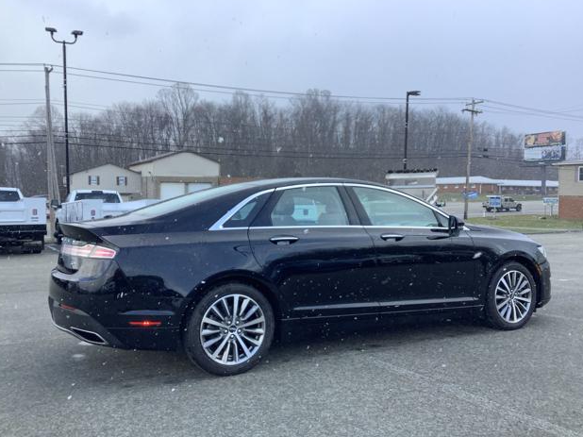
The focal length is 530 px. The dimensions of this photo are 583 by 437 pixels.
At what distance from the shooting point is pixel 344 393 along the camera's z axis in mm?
3932

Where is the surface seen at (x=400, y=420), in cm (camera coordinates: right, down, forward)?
(71, 131, 348)

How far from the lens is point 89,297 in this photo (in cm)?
401

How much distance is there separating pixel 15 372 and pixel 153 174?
51.8 m

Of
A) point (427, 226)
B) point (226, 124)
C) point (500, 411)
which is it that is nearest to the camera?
point (500, 411)

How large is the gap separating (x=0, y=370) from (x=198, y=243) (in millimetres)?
2051

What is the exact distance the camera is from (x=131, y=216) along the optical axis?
457 cm

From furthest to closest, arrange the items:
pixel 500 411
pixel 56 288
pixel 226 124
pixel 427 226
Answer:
pixel 226 124 > pixel 427 226 > pixel 56 288 > pixel 500 411

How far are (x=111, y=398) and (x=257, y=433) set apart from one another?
4.01 feet

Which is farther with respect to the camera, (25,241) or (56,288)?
(25,241)

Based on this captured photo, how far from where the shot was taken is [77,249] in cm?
422

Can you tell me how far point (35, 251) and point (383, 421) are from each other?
47.3ft

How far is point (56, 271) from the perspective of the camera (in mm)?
4480

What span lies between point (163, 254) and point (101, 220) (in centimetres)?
82

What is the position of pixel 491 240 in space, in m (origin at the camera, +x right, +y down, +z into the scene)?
(2.08, 0.23, 5.57)

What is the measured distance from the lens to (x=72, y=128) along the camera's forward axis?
44651 mm

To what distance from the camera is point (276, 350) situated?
5029 mm

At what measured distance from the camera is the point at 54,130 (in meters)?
39.1

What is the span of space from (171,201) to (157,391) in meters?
1.80

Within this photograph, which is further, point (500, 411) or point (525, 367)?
point (525, 367)

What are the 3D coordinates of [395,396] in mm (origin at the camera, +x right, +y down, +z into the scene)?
(755, 1292, 3873)

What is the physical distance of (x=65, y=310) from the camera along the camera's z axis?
417 cm

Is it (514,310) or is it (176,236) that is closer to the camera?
(176,236)
